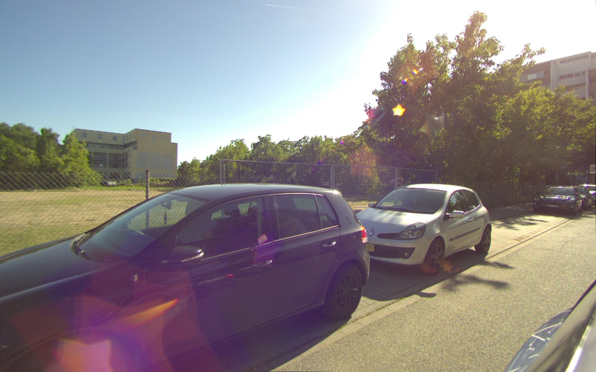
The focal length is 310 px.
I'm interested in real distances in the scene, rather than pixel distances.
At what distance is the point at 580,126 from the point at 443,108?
63.1 ft

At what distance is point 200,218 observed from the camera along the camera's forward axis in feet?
12.7

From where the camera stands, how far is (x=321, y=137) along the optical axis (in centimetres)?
4690

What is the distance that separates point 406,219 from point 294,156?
50198mm

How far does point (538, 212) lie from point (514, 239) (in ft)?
32.3

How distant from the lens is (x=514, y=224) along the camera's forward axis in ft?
36.0

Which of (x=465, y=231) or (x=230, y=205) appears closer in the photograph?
(x=230, y=205)

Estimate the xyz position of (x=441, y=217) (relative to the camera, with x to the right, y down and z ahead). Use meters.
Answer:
(2.60, 0.59, 5.41)

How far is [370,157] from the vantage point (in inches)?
698

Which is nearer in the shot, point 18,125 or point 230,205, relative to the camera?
point 230,205

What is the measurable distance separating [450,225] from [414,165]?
32.2 ft

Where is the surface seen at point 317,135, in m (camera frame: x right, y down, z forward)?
(3.64, -7.03, 47.58)

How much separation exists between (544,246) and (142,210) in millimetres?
8844

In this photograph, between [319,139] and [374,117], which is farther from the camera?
[319,139]

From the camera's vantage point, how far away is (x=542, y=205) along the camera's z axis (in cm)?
1637

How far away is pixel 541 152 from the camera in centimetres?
2411

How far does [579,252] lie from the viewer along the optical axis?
272 inches

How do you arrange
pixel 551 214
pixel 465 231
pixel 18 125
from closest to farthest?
pixel 465 231 → pixel 551 214 → pixel 18 125

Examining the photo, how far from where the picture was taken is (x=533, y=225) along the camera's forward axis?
1084 cm

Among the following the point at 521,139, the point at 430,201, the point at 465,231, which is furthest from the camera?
the point at 521,139

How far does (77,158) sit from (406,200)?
2386 inches

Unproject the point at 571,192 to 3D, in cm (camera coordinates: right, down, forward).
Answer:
(1481, 50, 1642)

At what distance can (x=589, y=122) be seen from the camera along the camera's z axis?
24605 millimetres
